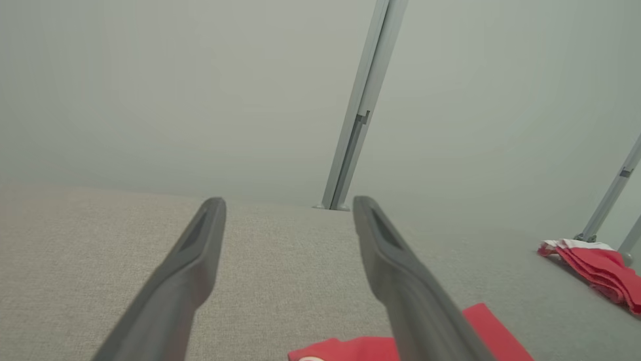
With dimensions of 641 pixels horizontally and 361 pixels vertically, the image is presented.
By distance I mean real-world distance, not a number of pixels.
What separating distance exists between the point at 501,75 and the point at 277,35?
1.929ft

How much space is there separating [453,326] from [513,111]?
100.3 cm

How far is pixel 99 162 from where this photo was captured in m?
0.62

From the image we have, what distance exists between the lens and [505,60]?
33.00 inches

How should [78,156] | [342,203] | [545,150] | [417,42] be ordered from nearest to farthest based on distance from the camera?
[78,156], [417,42], [342,203], [545,150]

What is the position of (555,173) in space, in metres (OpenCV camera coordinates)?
(0.735, -0.020, 1.042)

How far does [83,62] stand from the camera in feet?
1.80

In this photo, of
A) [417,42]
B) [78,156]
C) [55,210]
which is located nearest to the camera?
[55,210]

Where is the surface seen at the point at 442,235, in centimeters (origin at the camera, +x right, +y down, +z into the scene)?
(19.7, 9.0, 53.5)

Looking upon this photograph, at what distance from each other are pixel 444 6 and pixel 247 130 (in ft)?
1.73

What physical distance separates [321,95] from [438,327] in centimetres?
70.0

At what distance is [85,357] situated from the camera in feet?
0.66

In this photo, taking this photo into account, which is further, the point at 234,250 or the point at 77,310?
the point at 234,250

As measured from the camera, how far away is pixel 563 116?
3.152 feet

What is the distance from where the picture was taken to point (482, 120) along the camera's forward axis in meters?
0.89

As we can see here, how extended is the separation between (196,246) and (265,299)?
0.760 feet

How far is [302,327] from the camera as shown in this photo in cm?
27.1

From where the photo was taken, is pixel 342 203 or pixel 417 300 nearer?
pixel 417 300

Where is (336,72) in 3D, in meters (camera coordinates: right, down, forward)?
(0.035, -0.241, 0.719)

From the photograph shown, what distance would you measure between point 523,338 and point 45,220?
0.53 meters

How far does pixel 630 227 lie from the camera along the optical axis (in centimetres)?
112.2

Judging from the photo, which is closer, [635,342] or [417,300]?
[417,300]

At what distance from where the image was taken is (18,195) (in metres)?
0.35
